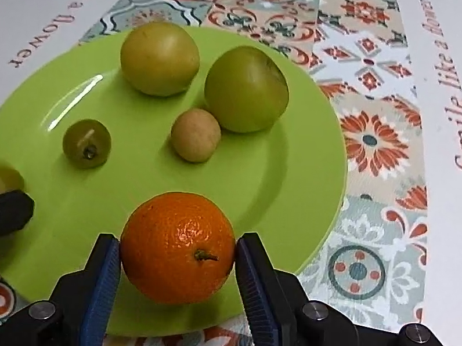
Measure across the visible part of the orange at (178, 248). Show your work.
Actual size: about 4.0 cm
Edges: (178, 192), (178, 305)
Size in pixels = 305 - 192 = 113 px
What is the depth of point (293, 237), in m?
0.156
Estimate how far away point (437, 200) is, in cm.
17.7
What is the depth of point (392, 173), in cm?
19.3
